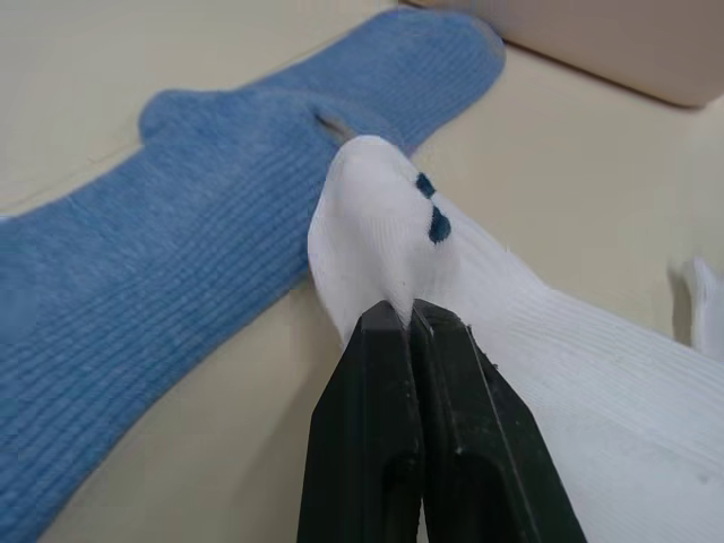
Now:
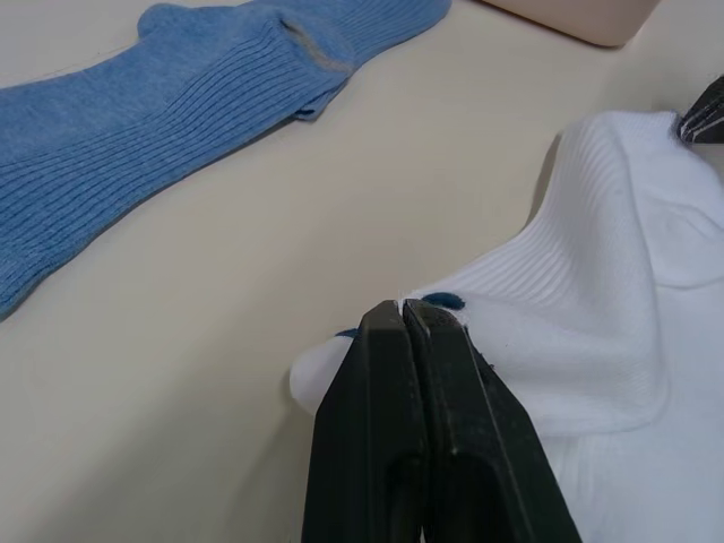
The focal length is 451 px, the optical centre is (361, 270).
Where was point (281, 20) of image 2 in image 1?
[316, 116]
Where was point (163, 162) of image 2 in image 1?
[171, 342]
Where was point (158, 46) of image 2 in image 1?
[164, 155]
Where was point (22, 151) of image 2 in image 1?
out of view
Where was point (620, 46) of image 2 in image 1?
[701, 107]
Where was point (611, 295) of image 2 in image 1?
out of view
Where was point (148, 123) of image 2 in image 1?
[151, 281]
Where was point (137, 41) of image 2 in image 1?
[138, 146]
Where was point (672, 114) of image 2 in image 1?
out of view
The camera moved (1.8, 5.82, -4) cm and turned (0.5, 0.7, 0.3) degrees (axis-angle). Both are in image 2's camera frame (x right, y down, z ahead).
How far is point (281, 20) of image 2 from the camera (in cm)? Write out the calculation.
In image 1: (316, 116)
Lens distortion: small
Without the rotation = (316, 116) rotated by (-0.5, -0.7, -0.3) degrees = (310, 120)
Parallax in y = 120 - 20 = 100 px
Pixels from centre = 120 - 270 = -150 px
Depth = (focal length * move down - pixels from centre * move ahead) / parallax = (451 * 5.82 - (-150) * (-4)) / 100 = (2624.82 - 600) / 100 = 2024.82 / 100 = 20.2 cm
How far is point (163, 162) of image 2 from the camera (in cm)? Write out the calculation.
In image 1: (171, 342)
Lens distortion: small
Without the rotation = (171, 342) rotated by (-0.5, -0.7, -0.3) degrees = (165, 347)
Parallax in y = 347 - 162 = 185 px
Pixels from centre = 347 - 270 = 77 px
Depth = (focal length * move down - pixels from centre * move ahead) / parallax = (451 * 5.82 - 77 * (-4)) / 185 = (2624.82 - (-308)) / 185 = 2932.82 / 185 = 15.9 cm
